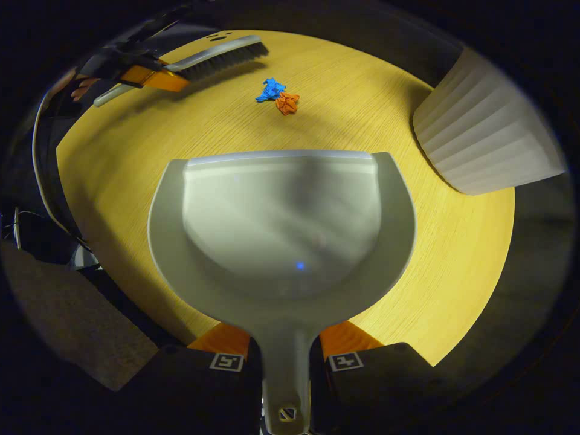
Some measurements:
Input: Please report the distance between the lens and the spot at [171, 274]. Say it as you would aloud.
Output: one hundred six millimetres
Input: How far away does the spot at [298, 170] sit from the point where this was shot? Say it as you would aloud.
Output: one hundred sixty-seven millimetres
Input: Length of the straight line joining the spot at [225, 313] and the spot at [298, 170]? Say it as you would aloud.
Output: one hundred forty-two millimetres
